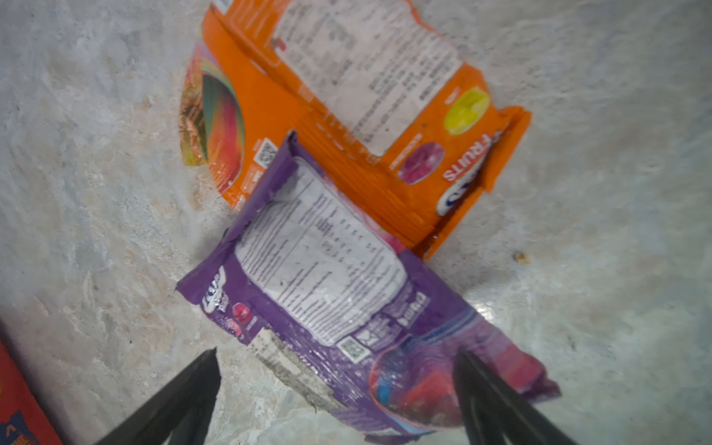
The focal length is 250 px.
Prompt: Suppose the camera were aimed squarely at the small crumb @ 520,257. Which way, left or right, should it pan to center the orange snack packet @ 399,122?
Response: left

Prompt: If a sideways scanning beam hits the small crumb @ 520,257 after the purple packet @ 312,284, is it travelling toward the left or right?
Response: right

